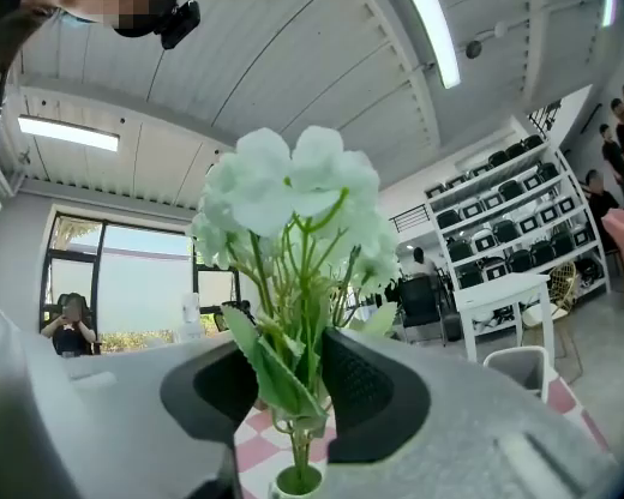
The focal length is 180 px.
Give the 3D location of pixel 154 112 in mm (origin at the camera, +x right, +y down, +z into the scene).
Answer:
(-1485, -1295, 1076)

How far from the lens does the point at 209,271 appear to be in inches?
130.33

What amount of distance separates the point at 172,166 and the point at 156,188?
0.63 meters

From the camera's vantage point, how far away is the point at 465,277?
1.87 metres

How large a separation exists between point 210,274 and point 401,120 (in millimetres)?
4148

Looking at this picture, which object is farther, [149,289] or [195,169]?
[149,289]

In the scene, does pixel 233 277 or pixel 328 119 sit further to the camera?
pixel 233 277

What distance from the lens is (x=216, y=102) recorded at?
1310 mm

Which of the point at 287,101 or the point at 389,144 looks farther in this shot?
the point at 389,144

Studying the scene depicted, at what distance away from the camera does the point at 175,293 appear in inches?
107.16

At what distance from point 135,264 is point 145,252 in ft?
0.95

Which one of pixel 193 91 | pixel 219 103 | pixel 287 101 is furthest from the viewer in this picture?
pixel 287 101

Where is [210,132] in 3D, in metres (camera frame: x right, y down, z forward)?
(-1.067, -1.240, 1.533)

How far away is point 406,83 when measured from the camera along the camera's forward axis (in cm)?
143.6

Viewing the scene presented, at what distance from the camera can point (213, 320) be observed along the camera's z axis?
10.132 feet

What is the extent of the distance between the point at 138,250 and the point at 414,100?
4739 millimetres

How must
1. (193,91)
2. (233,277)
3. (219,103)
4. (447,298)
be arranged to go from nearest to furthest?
(193,91) → (219,103) → (447,298) → (233,277)

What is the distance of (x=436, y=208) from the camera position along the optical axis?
7.346 feet

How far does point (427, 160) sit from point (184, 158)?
3.58m

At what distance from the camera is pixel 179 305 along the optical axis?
106.87 inches

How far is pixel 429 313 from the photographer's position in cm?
220.0

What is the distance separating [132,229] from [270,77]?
3.28 metres

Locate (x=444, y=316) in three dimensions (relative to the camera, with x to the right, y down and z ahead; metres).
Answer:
(1.891, 0.963, 2.237)
